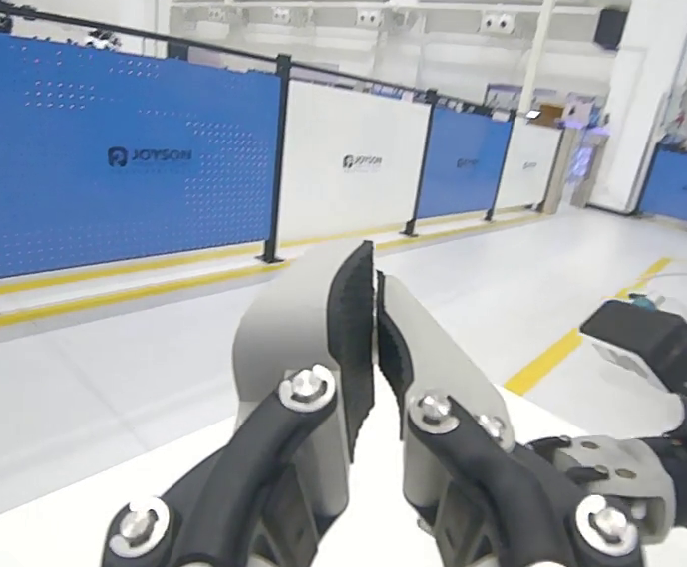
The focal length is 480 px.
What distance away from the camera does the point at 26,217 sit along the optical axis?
189.8 cm

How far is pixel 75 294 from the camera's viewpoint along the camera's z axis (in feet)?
6.777

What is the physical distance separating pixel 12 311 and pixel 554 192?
5.068 metres

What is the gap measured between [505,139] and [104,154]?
3474mm

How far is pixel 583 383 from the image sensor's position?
2.064 meters

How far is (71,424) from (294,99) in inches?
74.07

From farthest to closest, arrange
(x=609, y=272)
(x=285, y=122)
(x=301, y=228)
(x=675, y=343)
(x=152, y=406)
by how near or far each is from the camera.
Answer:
(x=609, y=272) > (x=301, y=228) > (x=285, y=122) > (x=152, y=406) > (x=675, y=343)

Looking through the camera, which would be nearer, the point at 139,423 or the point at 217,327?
the point at 139,423

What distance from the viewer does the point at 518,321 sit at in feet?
8.355

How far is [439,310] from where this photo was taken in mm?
2512

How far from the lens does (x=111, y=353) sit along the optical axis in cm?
176.5

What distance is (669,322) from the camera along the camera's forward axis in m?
0.245

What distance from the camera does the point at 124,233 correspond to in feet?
7.210

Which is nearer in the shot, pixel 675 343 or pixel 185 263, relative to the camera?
pixel 675 343

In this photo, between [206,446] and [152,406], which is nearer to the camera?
[206,446]

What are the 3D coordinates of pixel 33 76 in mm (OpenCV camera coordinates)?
(-1099, -735, 1743)

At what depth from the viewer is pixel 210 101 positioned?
7.420 ft

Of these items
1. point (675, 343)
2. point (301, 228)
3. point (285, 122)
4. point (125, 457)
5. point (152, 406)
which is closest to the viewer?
point (675, 343)

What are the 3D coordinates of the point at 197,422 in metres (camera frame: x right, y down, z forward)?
(-0.451, 0.430, 1.519)

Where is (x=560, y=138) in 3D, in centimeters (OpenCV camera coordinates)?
(239.8, -161.6, 504.8)

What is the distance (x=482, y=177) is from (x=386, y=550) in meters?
4.172

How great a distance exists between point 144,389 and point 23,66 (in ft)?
3.940

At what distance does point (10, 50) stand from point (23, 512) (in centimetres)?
176.7
